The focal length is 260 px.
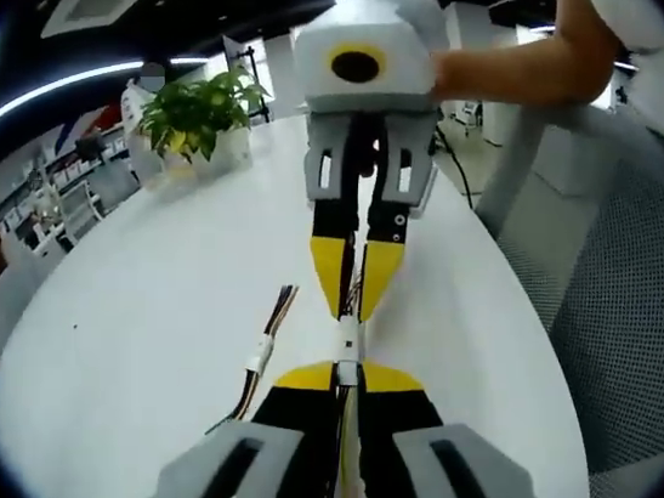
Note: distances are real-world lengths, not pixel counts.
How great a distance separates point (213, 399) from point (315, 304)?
12.2 centimetres

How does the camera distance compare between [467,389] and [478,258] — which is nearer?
[467,389]

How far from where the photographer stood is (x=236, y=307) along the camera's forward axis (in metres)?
0.24

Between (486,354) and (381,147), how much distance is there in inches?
6.31

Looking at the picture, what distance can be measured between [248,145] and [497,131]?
11.199 ft

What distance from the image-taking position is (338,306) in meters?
0.15

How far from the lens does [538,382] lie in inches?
4.51

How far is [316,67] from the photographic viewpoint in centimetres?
10.9

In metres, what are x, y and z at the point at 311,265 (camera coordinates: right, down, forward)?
(-0.022, 0.017, 0.270)

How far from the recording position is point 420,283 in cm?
21.8

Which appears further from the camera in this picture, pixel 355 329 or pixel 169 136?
pixel 169 136

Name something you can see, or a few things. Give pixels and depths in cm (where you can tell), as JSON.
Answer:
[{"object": "mesh chair", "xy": [645, 306]}, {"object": "white plug", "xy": [347, 333], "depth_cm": 13.9}, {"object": "worktop", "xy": [123, 343]}]

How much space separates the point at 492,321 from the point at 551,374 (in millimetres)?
69

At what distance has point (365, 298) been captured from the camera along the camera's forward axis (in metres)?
0.14

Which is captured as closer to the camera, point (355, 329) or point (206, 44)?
point (355, 329)

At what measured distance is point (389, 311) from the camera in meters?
0.20

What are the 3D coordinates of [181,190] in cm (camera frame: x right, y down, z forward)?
(-44.8, -16.9, 65.1)

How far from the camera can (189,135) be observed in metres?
0.53
